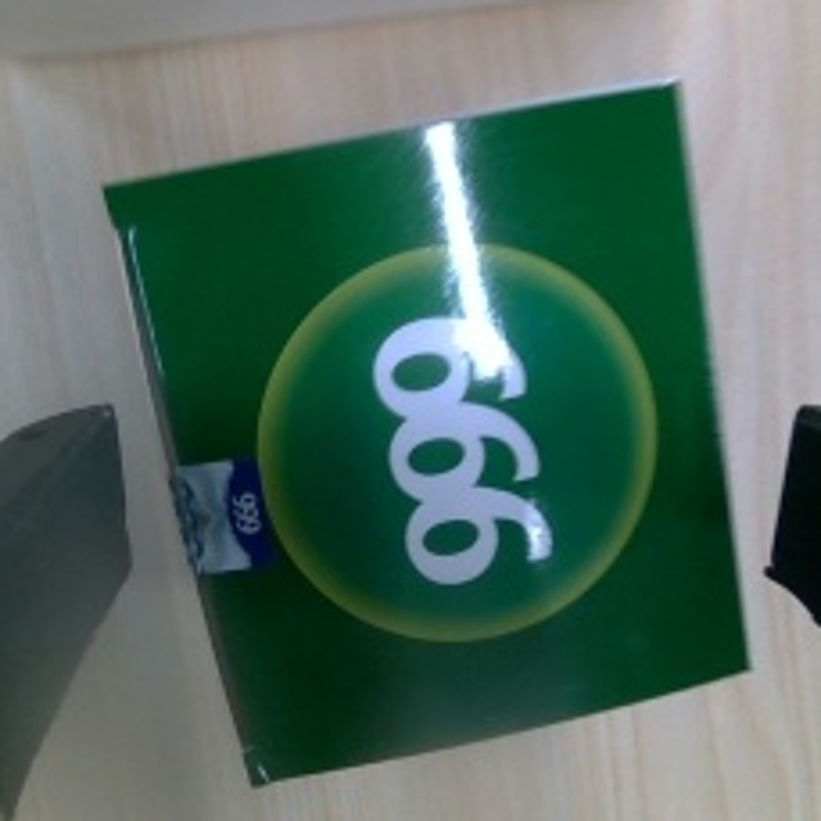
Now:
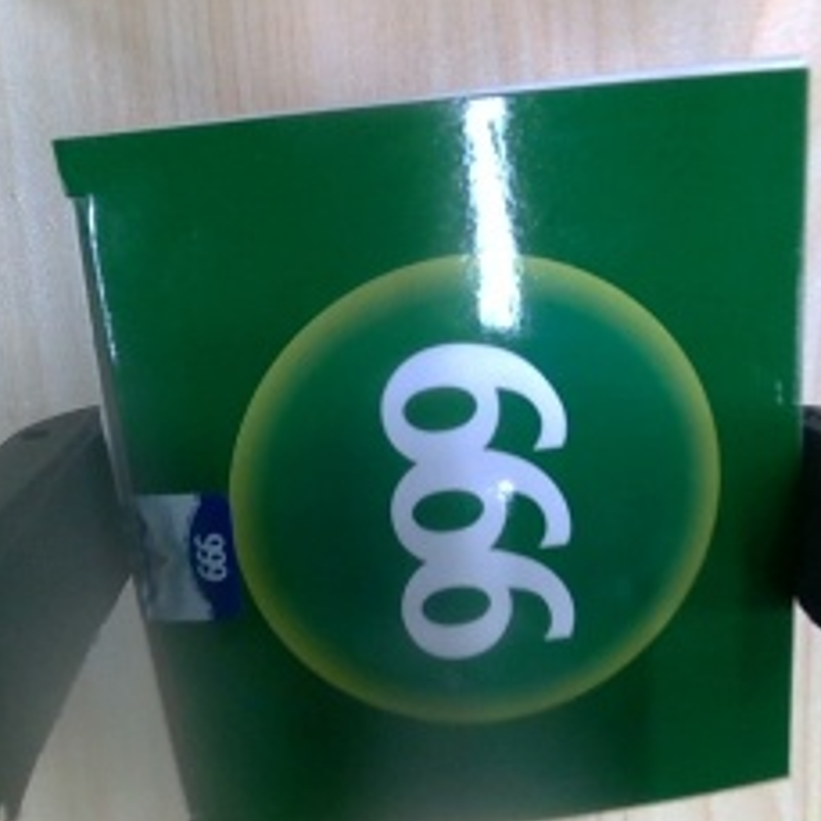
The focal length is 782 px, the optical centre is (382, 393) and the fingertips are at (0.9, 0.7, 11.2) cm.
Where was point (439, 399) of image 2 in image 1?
[419, 364]
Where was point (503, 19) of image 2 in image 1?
[450, 74]
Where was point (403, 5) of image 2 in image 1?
[363, 70]
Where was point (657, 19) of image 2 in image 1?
[580, 62]
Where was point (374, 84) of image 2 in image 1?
[345, 131]
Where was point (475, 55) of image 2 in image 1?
[428, 105]
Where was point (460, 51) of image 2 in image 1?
[415, 104]
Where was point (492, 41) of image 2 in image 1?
[442, 92]
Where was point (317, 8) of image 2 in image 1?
[291, 79]
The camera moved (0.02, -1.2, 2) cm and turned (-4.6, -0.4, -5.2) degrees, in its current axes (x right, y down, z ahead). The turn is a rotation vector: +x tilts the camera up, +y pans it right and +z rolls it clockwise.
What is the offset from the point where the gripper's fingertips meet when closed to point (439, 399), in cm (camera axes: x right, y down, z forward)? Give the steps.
In image 1: (419, 364)
Lens distortion: small
With the camera's turn undone = (419, 364) rotated by (4.6, 0.4, 5.2) degrees = (430, 305)
Disparity in y = 305 - 399 = -94 px
Pixels from centre = 305 - 393 = -88 px
Depth = (focal length * move down - pixels from centre * move ahead) / disparity = (782 * (-1.2) - (-88) * 2) / (-94) = (-938.4 - (-176)) / (-94) = -762.4 / (-94) = 8.1 cm
Right of the camera = (x - centre x) * depth / focal length = (439 - 382) * 8.1 / 782 = 0.6 cm
Down from the camera = (y - centre y) * depth / focal length = (399 - 393) * 8.1 / 782 = 0.1 cm
From the fingertips = (right, down, depth) - fingertips = (0.6, 0.1, 8.1) - (0.9, 0.7, 11.2) = (-0.3, -0.6, -3.1) cm
Between the fingers? maybe
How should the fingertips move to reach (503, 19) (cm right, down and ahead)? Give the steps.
In image 1: (450, 74)
Lens distortion: small, but the point shifts too little to triangulate reliably
Depth by eye ≈ 14.8 cm
Right of the camera = (x - centre x) * depth / focal length = (503 - 382) * 14.8 / 782 = 2.3 cm
Down from the camera = (y - centre y) * depth / focal length = (19 - 393) * 14.8 / 782 = -7.1 cm
From the fingertips = (right, down, depth) - fingertips = (2.3, -7.1, 14.8) - (0.9, 0.7, 11.2) = (1.4, -7.8, 3.6) cm
Between the fingers? no
